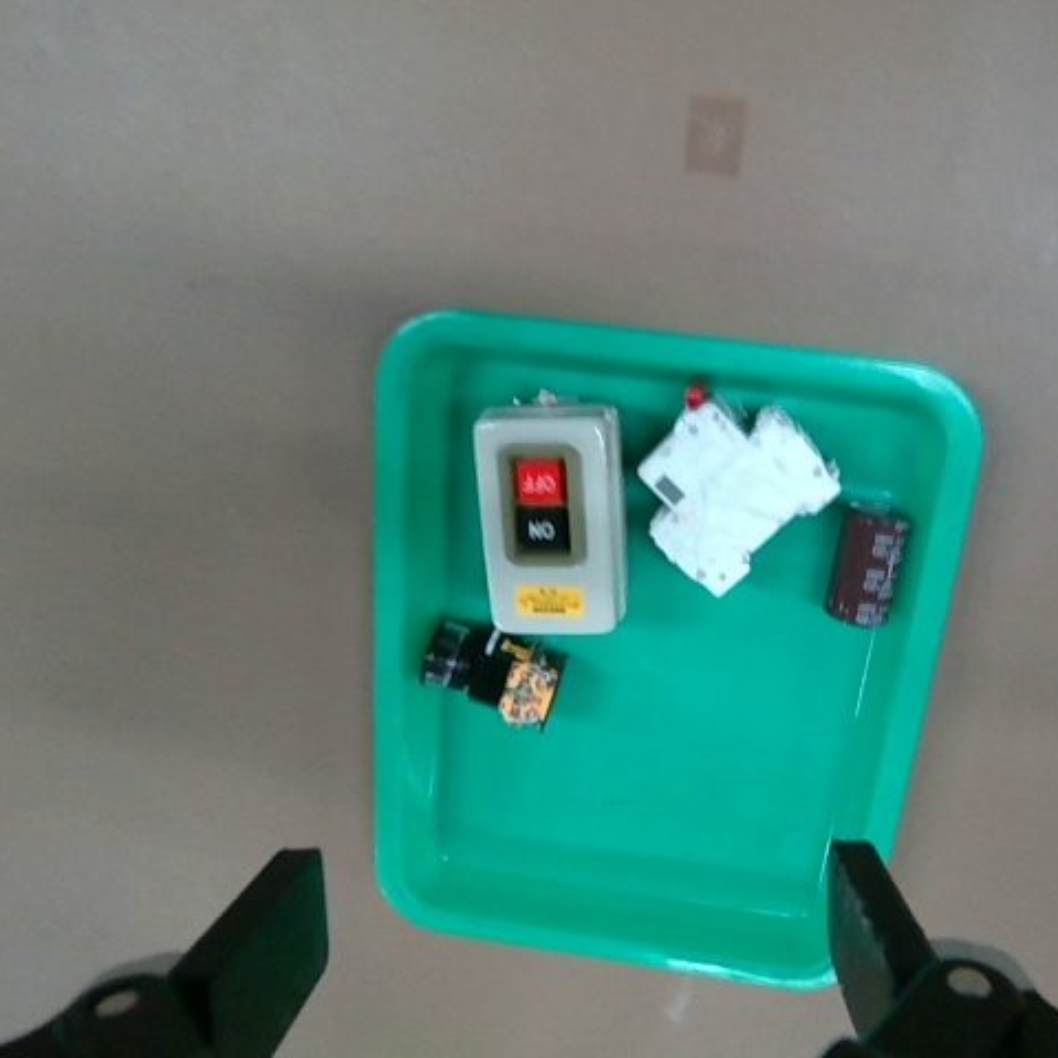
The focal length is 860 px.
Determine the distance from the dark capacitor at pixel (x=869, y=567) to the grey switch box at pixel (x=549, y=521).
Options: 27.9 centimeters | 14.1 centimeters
14.1 centimeters
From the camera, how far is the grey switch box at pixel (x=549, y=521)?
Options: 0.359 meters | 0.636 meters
0.359 meters
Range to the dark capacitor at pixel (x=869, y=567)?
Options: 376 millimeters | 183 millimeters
376 millimeters
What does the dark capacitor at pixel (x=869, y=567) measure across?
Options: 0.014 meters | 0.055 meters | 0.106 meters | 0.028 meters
0.028 meters
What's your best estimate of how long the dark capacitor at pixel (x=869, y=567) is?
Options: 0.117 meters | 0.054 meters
0.054 meters
